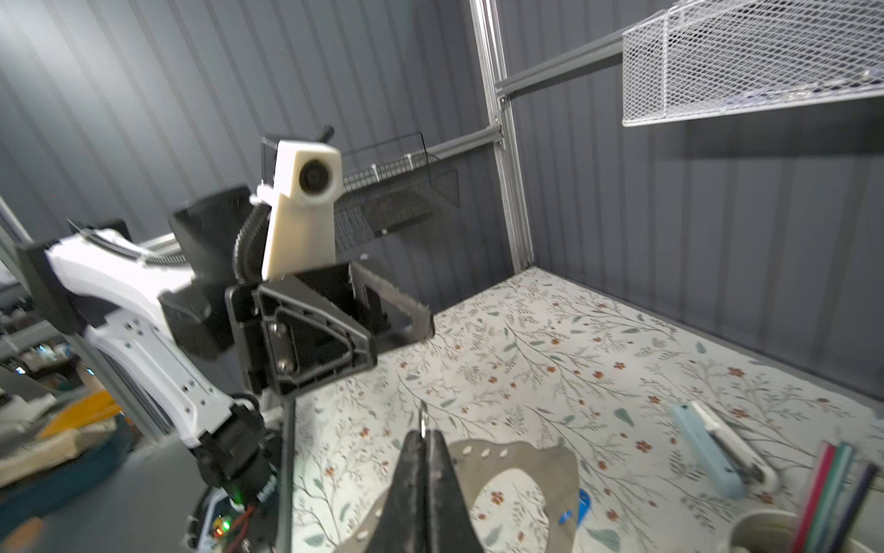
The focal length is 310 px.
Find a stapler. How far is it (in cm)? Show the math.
Pixel: (735, 467)
Edges: (705, 469), (738, 435)
Size in the image = √((738 − 705)² + (469 − 435)²) = 47 px
True size ≈ 5.6 cm
Depth = focal length × true size ÷ size in the image = 310 × 5.6 ÷ 47 = 36.9 cm
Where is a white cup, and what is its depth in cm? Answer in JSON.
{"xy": [762, 531], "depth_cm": 23.4}
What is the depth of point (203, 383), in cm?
44.6
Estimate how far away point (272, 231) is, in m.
0.186
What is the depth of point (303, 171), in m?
0.184
